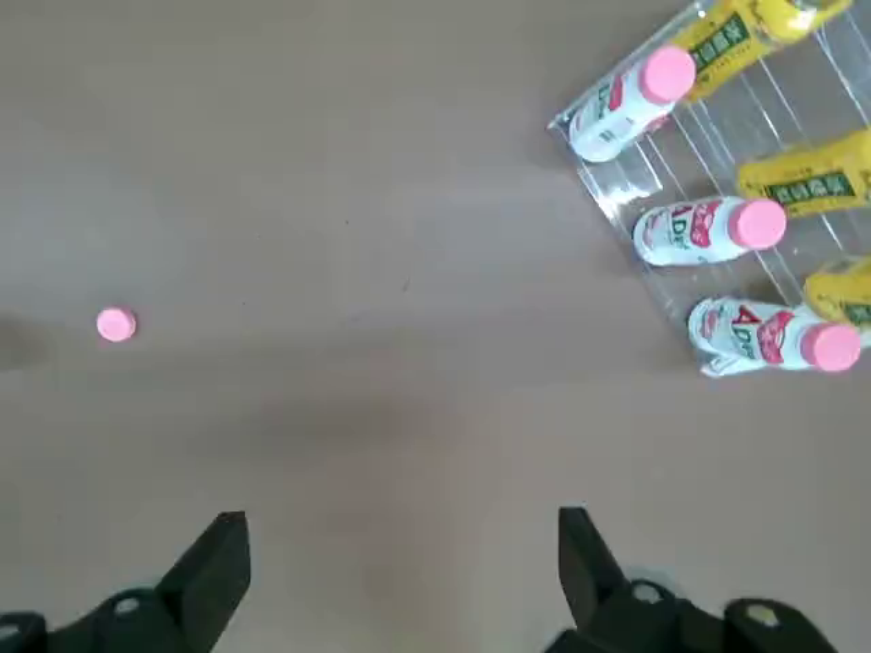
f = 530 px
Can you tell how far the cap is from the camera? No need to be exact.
Estimated at 62 cm.
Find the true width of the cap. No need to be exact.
Best guess: 5 cm.
